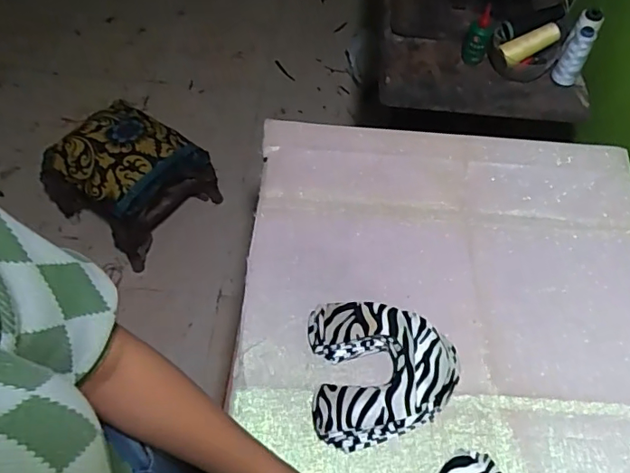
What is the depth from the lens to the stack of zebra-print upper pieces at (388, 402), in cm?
63.2
